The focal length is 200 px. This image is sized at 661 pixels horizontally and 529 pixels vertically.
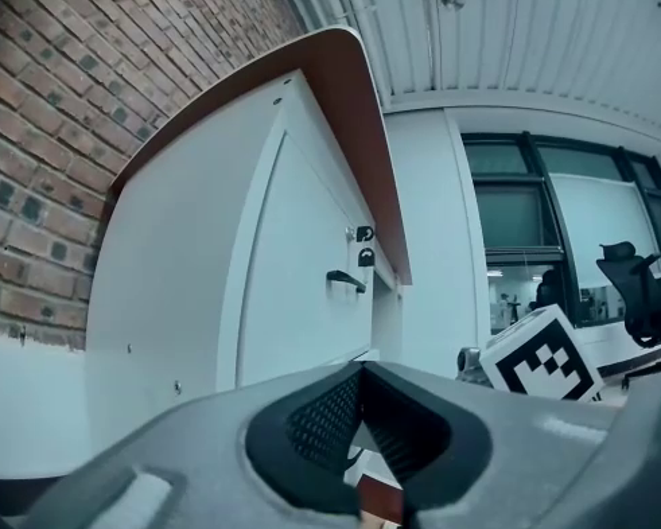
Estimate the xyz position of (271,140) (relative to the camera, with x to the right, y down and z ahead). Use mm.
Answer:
(-42, -83, 125)

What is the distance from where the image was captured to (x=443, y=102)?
162.2 cm

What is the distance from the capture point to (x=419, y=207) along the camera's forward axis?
1.539 m

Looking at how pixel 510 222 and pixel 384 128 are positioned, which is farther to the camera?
pixel 510 222

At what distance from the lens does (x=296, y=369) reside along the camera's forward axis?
147 millimetres

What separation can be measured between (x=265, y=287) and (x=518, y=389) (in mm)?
162

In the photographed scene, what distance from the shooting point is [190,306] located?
10.6 cm

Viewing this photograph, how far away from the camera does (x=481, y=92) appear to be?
1454 mm

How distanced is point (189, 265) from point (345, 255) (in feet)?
0.569

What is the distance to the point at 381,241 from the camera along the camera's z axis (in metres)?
0.541

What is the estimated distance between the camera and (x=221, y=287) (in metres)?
0.098

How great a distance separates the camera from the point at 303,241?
0.164 meters

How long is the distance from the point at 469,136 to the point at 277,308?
2792 mm

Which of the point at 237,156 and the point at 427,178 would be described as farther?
the point at 427,178

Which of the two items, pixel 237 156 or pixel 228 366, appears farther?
pixel 237 156

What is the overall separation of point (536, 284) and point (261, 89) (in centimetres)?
219.6

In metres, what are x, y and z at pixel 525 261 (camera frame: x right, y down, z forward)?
(1.680, -0.022, 1.288)
